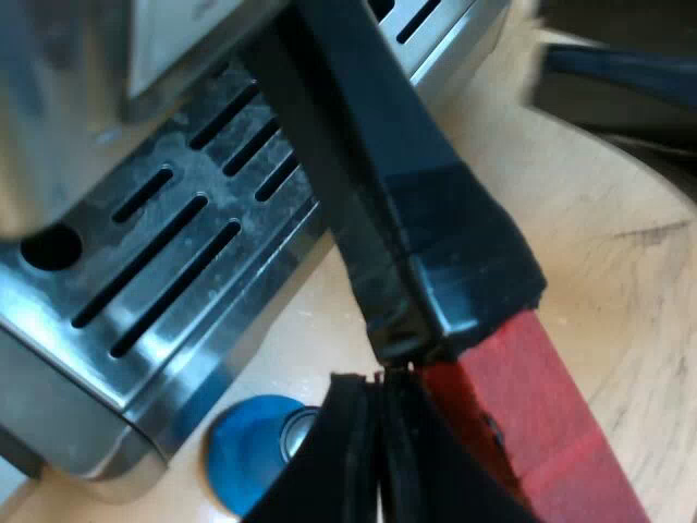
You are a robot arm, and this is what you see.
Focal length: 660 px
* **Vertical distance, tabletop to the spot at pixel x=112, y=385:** 5.7 cm.
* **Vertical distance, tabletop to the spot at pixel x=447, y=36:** 6.8 cm.
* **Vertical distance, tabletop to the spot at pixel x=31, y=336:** 5.7 cm.
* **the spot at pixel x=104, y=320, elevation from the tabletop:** 5.7 cm.
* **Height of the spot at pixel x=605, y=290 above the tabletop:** 0.0 cm.
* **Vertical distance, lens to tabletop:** 28.1 cm.
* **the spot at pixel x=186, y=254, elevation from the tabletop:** 5.7 cm.
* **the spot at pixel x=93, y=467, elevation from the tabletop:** 5.3 cm.
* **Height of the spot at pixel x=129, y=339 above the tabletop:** 5.6 cm.
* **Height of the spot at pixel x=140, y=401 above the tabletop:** 5.4 cm.
